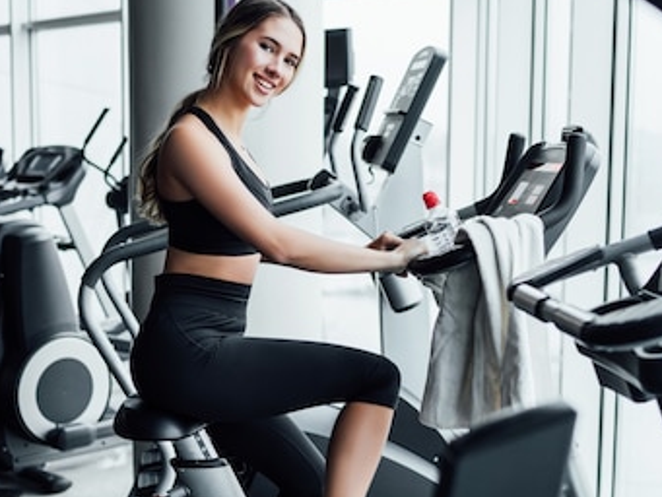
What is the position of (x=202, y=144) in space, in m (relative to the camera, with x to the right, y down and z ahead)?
(-0.24, -0.20, 2.21)

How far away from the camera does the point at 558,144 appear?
215cm

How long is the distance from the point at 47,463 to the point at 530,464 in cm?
389

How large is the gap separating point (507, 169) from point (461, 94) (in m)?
2.64

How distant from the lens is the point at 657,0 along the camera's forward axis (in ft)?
2.23

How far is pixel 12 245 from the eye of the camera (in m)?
3.97

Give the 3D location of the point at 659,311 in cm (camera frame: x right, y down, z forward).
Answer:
(34, 7, 122)

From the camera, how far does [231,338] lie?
2198 mm

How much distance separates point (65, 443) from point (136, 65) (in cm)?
143

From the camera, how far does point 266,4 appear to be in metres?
2.37

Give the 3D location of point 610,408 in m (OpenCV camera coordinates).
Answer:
(0.87, 0.50, 3.64)

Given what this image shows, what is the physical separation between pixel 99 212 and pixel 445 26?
3.27 meters

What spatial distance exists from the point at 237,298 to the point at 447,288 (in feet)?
2.02

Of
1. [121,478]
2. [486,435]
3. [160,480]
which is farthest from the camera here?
[121,478]

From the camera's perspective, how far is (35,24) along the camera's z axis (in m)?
7.54

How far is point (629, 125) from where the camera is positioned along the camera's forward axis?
3.50m

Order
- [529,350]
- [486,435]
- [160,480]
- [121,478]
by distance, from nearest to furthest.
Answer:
1. [486,435]
2. [529,350]
3. [160,480]
4. [121,478]

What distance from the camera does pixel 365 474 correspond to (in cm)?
216

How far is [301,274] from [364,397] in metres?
1.26

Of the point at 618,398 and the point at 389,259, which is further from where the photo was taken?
the point at 618,398

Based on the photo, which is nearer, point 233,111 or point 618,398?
point 233,111

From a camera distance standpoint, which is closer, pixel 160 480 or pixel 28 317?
pixel 160 480

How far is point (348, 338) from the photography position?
243 inches
